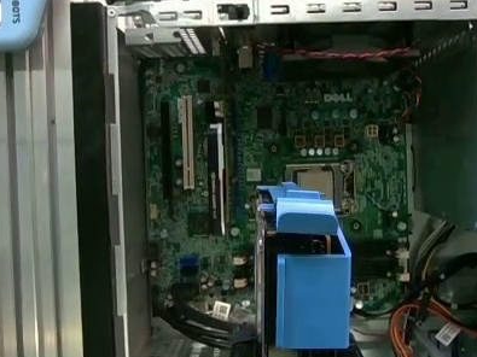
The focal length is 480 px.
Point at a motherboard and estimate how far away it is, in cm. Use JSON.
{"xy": [244, 117], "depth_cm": 44.5}
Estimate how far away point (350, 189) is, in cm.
44.4
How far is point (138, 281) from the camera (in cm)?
41.5
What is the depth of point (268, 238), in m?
0.129
